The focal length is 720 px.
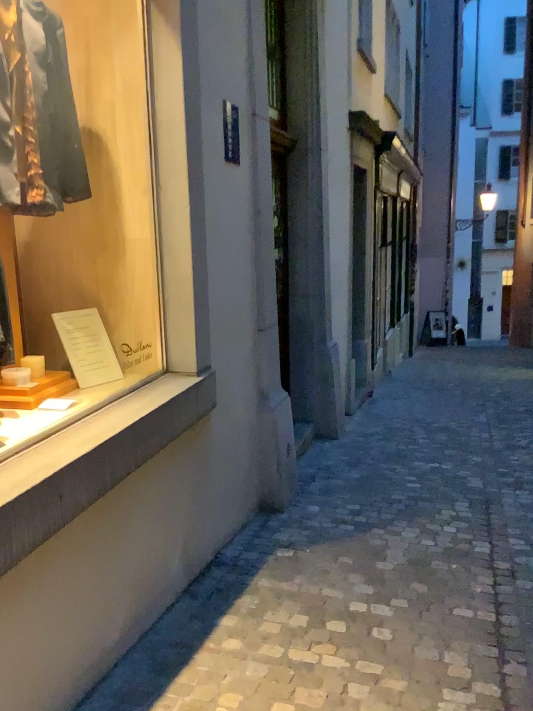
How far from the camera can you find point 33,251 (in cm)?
297

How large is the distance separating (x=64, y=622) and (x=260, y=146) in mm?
2634

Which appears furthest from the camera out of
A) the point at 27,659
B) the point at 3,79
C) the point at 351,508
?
the point at 351,508

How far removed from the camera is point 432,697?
92.4 inches

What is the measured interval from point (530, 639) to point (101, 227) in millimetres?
2462

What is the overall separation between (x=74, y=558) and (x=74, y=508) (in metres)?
0.18

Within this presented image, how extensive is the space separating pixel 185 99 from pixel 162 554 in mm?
1961

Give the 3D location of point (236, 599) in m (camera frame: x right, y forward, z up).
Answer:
(-0.13, 3.01, -1.04)

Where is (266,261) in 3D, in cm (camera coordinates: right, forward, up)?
(0, 420, 55)

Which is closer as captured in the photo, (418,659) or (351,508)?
(418,659)

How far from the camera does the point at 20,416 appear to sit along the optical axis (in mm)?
2476

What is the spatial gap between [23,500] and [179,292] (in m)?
1.45

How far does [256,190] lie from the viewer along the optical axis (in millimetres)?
3841

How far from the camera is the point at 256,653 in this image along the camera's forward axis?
2567mm

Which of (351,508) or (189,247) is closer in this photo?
(189,247)

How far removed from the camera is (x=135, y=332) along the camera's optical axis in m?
3.22

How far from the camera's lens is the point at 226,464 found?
11.8 ft

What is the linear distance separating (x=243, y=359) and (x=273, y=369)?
66 centimetres

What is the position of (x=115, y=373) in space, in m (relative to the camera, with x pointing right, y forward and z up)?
(-0.66, 3.12, -0.08)

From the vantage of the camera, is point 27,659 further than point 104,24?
No

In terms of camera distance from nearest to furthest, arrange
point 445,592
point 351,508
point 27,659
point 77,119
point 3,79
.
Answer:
point 27,659 < point 3,79 < point 77,119 < point 445,592 < point 351,508

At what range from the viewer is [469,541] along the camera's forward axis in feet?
12.7

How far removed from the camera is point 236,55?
11.4ft
